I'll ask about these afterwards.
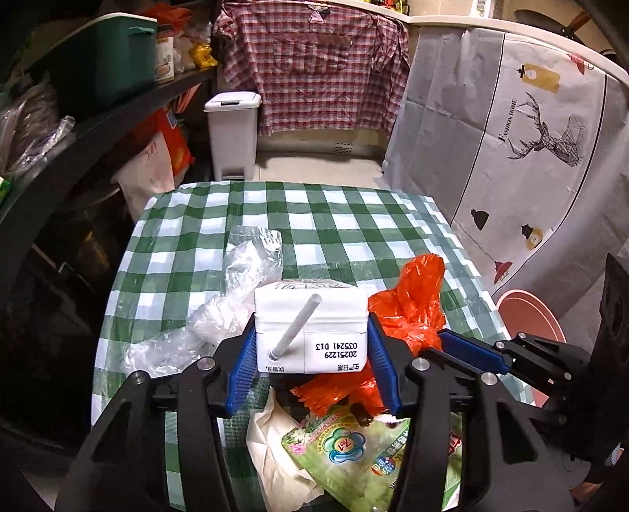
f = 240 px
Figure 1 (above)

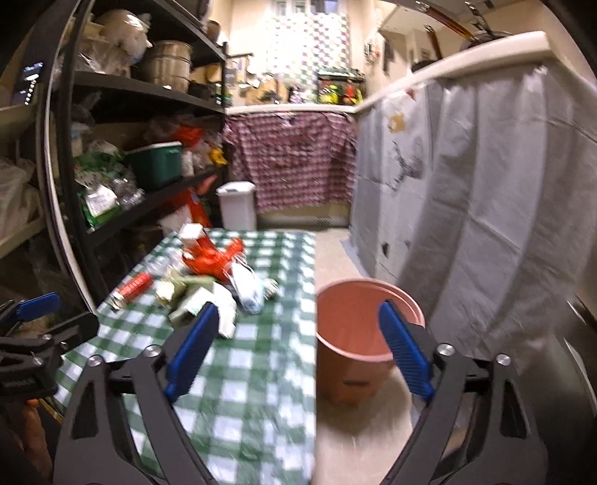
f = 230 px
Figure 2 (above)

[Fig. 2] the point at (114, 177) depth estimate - 49 cm.
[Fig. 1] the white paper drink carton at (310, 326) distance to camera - 10 cm.
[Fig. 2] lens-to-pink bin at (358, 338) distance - 60 cm.
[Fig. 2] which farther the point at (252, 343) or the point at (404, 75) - The point at (404, 75).
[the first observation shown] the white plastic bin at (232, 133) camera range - 75 cm.
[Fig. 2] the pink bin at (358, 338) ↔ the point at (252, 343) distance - 38 cm.
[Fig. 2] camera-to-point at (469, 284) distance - 35 cm.
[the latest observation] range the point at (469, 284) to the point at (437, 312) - 14 cm.
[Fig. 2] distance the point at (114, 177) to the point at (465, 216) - 90 cm.
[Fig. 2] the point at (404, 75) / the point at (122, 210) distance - 175 cm.
